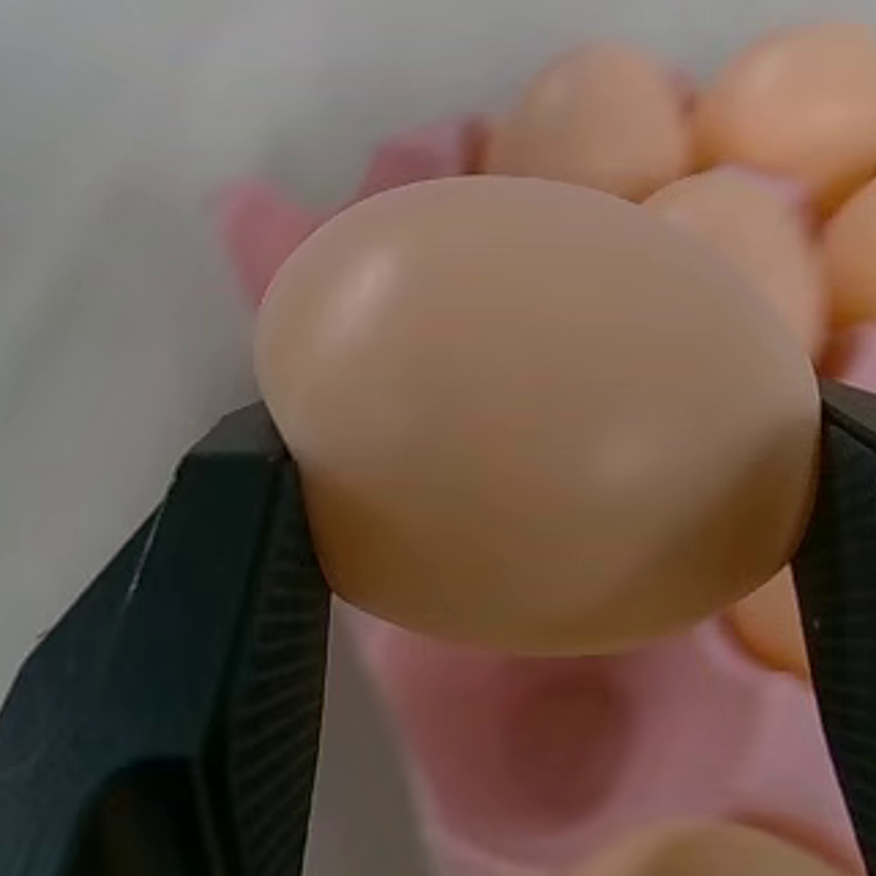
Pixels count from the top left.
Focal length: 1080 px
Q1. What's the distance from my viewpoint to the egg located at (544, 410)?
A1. I'd estimate 0.082 meters.

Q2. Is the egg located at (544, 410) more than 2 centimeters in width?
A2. yes

